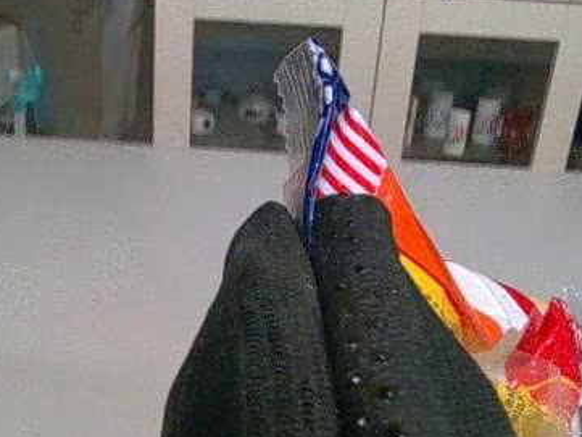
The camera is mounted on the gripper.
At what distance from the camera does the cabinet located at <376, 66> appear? 40.8 inches.
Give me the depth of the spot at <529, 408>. 5.4 inches.
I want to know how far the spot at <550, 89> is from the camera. 42.5 inches.
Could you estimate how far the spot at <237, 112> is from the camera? 41.2 inches.
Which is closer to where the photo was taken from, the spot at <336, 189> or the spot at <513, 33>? The spot at <336, 189>.
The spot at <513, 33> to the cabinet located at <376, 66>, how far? 8.7 inches.
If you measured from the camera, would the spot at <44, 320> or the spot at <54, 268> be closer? The spot at <44, 320>.
